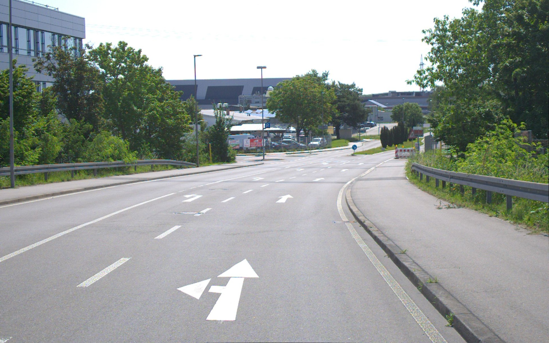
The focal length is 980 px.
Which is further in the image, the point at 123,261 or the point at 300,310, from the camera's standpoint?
the point at 123,261

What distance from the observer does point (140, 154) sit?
54.3 m

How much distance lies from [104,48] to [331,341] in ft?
187

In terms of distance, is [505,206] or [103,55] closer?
[505,206]

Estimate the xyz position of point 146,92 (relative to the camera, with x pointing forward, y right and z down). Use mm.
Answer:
(63411, -8177, -4869)

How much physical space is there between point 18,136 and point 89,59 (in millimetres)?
16935

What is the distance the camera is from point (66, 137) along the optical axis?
43.2 metres

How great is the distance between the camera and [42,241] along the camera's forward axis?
15595mm

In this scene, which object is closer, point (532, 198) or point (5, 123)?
point (532, 198)

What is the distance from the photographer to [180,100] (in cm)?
6925

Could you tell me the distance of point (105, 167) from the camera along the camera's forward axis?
49374 millimetres

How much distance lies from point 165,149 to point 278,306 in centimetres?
6372

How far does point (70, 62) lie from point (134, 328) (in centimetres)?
4775

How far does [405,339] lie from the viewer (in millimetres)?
7819

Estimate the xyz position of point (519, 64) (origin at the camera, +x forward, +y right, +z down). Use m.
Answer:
(33.42, 8.41, -3.50)

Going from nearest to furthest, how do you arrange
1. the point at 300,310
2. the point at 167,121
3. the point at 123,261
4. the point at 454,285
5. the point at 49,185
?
the point at 300,310 → the point at 454,285 → the point at 123,261 → the point at 49,185 → the point at 167,121

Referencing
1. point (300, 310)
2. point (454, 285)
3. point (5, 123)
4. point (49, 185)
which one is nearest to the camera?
point (300, 310)

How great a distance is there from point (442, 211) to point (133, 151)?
117ft

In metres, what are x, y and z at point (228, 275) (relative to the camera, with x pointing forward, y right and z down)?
(11.73, -0.53, 1.28)

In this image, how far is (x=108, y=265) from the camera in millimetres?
12687

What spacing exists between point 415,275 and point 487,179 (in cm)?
1125

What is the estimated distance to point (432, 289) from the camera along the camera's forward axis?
33.7ft

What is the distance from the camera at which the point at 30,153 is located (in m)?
40.6
